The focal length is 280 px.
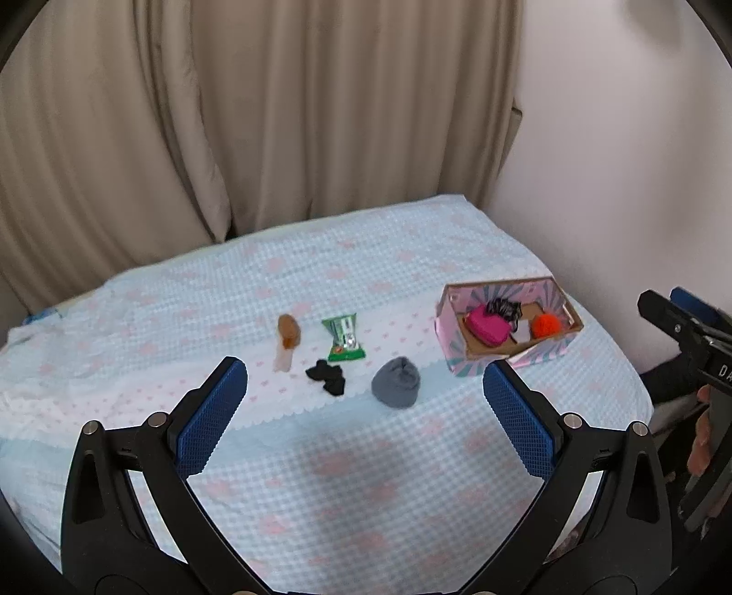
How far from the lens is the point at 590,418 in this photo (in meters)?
0.449

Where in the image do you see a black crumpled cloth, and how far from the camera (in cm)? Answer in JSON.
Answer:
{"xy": [327, 377], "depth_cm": 52.1}

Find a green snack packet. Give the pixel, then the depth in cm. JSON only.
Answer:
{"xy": [344, 338], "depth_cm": 57.1}

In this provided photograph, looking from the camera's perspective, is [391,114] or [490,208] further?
[490,208]

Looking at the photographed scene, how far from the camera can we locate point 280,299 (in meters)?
0.677

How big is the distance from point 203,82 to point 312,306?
66.5cm

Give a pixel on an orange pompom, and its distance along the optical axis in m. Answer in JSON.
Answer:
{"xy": [546, 325], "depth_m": 0.566}

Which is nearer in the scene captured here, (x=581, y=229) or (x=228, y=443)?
(x=228, y=443)

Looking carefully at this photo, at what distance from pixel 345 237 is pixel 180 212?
494 millimetres

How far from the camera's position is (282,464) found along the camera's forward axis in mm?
408

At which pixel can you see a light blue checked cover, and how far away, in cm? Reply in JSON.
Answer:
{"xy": [366, 480], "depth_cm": 39.8}

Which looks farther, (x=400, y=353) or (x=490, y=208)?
(x=490, y=208)

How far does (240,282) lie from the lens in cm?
69.8

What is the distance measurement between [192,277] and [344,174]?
568 millimetres

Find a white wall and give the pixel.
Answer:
[617,137]

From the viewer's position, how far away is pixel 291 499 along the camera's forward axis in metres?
0.361

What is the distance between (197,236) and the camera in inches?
29.08

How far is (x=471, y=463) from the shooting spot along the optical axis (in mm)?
415

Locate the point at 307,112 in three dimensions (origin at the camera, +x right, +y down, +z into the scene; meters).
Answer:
(-0.166, -0.495, 0.701)

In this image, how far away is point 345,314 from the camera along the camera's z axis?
66.5cm

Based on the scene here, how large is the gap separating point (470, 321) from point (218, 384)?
0.603m

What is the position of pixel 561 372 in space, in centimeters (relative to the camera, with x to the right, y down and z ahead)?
(48.2, 21.7, 55.1)

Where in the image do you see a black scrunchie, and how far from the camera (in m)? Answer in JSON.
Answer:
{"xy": [504, 308], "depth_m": 0.613}
